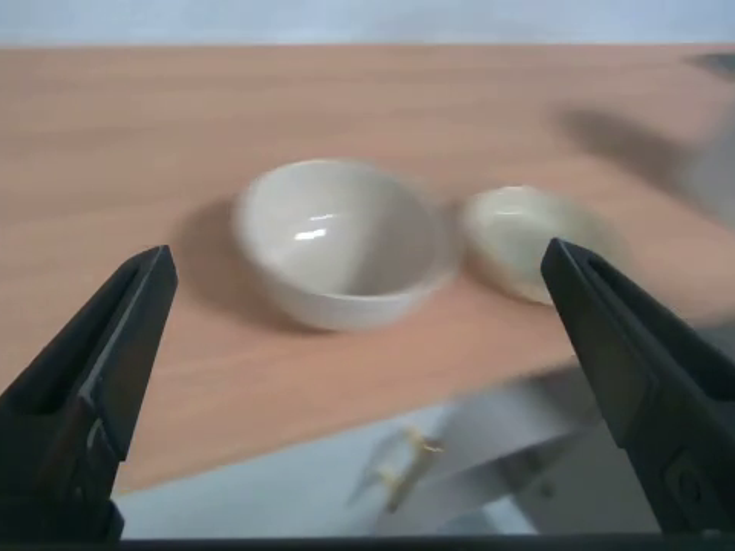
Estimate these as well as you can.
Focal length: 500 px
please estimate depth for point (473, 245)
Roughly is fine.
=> 16 in
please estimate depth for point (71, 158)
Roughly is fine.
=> 15 in
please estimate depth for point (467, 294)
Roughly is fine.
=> 15 in
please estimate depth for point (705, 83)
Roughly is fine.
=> 38 in
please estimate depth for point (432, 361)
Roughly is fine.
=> 12 in
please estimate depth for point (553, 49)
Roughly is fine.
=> 37 in
